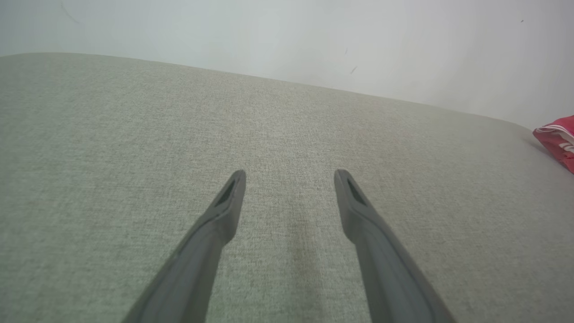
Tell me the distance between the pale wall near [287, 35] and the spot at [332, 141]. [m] About 0.354 meters
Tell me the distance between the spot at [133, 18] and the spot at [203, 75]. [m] About 0.265 meters
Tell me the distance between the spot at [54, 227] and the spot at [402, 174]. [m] About 0.248 meters
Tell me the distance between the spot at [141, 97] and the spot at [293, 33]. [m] About 0.359 meters
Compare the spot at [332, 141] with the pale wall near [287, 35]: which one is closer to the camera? The spot at [332, 141]
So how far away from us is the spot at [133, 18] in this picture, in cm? About 39.4 centimeters
